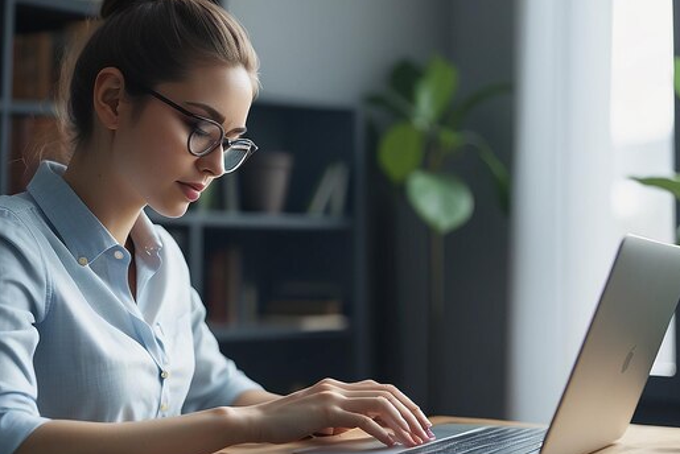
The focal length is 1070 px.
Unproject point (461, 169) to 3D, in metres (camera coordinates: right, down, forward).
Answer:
(0.42, -0.20, 3.70)

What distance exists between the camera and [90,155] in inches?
58.4

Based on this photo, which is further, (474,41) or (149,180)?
(474,41)

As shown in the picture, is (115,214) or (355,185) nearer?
(115,214)

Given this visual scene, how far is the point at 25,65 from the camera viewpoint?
9.30 feet

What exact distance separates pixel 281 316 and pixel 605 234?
1.03 m

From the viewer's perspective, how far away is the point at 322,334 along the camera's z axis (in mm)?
3366

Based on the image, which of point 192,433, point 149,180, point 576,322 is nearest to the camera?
point 192,433

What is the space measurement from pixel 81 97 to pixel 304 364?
7.20 ft

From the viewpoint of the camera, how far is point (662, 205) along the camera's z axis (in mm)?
3139

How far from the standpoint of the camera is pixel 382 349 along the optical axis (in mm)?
3778

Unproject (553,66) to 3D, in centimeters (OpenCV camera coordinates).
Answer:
(66, -50, 330)

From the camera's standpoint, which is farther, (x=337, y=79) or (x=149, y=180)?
(x=337, y=79)

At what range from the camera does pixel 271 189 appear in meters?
3.26

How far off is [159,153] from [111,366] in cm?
29

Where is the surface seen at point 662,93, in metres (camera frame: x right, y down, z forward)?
(0.96, -0.40, 3.16)

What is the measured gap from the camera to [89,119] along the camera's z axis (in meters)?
1.50

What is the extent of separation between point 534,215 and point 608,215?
235mm

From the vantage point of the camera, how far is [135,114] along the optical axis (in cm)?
143

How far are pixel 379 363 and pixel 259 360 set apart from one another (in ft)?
1.59

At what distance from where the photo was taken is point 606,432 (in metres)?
1.28

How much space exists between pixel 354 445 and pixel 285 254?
7.70 feet

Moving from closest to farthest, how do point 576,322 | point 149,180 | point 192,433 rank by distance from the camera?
1. point 192,433
2. point 149,180
3. point 576,322
